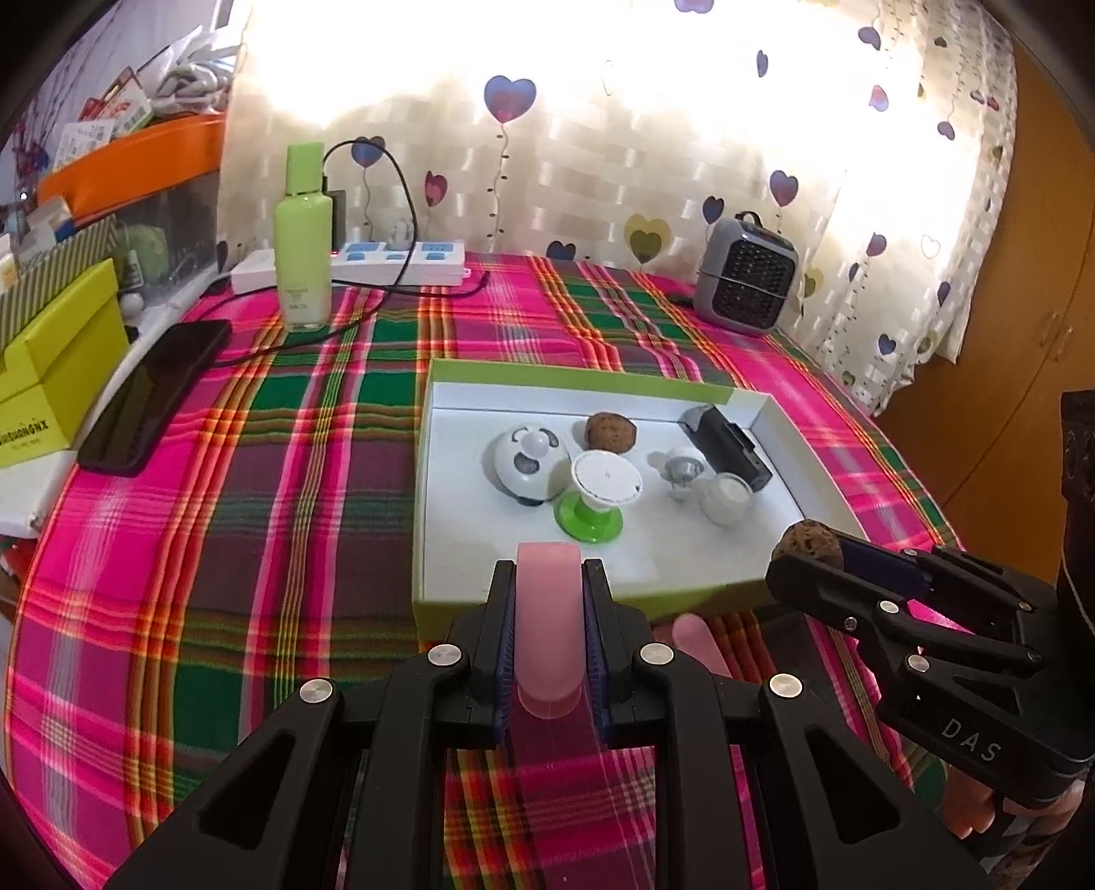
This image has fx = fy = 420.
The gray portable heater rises one hundred twenty-two millimetres from the table.
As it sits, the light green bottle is one hundred forty-one millimetres tall.
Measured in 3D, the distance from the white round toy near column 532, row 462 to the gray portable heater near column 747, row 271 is three hundred sixty-nine millimetres.
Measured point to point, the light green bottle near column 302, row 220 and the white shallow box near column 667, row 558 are three hundred twenty-two millimetres apart.
